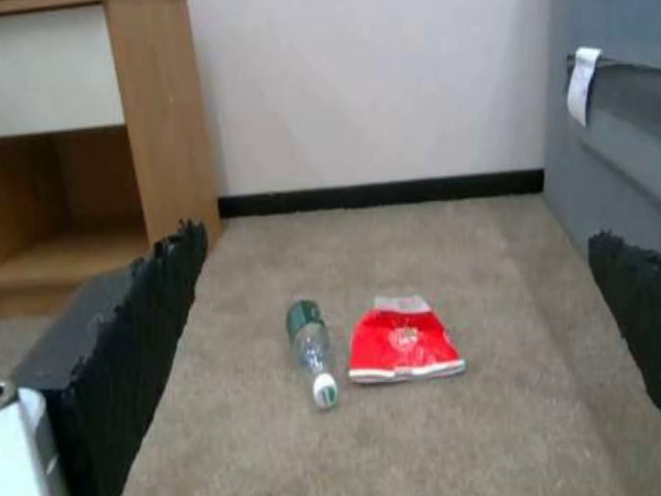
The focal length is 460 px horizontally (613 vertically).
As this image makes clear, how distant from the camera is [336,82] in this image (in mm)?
1140

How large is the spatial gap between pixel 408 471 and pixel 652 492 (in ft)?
0.856

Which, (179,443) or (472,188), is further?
(472,188)

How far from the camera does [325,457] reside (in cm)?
57.7

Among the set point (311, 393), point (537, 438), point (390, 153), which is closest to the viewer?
point (537, 438)

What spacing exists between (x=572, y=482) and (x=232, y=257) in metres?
0.775

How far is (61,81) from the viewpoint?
0.797 meters

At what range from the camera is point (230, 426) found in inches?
25.33

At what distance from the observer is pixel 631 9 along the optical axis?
835 millimetres

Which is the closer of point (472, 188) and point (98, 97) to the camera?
point (98, 97)

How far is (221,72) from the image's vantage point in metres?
1.167

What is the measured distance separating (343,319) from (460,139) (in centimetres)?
54.2

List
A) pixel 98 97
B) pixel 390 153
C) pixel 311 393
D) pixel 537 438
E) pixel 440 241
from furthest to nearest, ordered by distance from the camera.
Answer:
pixel 390 153, pixel 440 241, pixel 98 97, pixel 311 393, pixel 537 438

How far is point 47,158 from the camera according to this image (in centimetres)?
112.8

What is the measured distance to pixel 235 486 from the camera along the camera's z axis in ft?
1.839

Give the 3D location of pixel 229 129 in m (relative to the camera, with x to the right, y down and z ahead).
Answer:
(-0.258, -0.230, 1.204)

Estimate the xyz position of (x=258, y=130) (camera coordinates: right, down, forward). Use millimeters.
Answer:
(-182, -228, 1197)

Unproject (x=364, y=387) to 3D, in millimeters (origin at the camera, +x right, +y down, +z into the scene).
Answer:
(51, 151, 665)

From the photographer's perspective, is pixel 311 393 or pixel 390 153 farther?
pixel 390 153

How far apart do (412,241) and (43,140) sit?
0.886m

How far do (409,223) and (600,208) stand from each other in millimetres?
441

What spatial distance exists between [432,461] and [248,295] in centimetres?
48.8

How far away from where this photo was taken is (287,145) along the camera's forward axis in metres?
1.199
